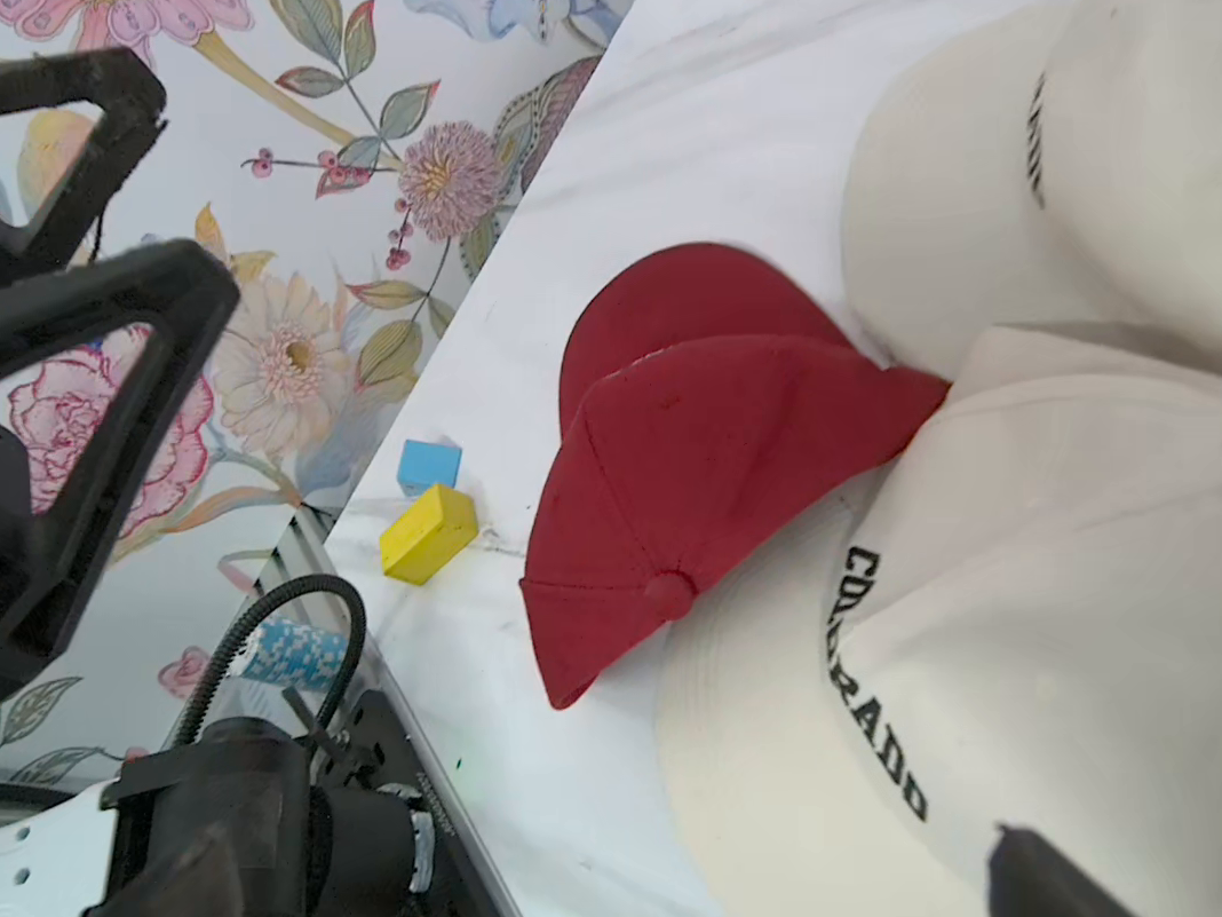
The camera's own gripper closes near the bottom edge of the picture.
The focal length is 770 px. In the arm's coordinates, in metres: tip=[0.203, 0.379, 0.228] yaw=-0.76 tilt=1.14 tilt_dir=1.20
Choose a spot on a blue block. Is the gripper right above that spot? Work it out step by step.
Blue block: pixel (431, 463)
Spot straight below the gripper: (1051, 914)
Gap right in the picture ≈ -0.320 m
Gap up in the picture ≈ 0.250 m
Picture right, in the arm's axes = (cos(yaw), sin(yaw)) = (cos(-0.76), sin(-0.76)) = (0.725, -0.689)
Picture up, in the arm's axes = (-sin(yaw), cos(yaw)) = (0.689, 0.725)
Move = gap right × picture right + gap up × picture up = -0.320 × (0.725, -0.689) + 0.250 × (0.689, 0.725) = (-0.060, 0.402) m
Goal = tip + move = (0.203, 0.379) + (-0.060, 0.402) = (0.143, 0.781) m
Distance to move = √((-0.060)² + 0.402²) = 0.406 m
Lined up (within 0.02 m)? 0.406 ≥ 0.02, so no
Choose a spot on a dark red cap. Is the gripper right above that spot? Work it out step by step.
Dark red cap: pixel (729, 429)
Spot straight below the gripper: (1051, 914)
Gap right in the picture ≈ -0.050 m
Gap up in the picture ≈ 0.139 m
Picture right, in the arm's axes = (cos(yaw), sin(yaw)) = (cos(-0.76), sin(-0.76)) = (0.725, -0.689)
Picture up, in the arm's axes = (-sin(yaw), cos(yaw)) = (0.689, 0.725)
Move = gap right × picture right + gap up × picture up = -0.050 × (0.725, -0.689) + 0.139 × (0.689, 0.725) = (0.060, 0.135) m
Goal = tip + move = (0.203, 0.379) + (0.060, 0.135) = (0.263, 0.514) m
Distance to move = √(0.060² + 0.135²) = 0.148 m
Lined up (within 0.02 m)? 0.148 ≥ 0.02, so no
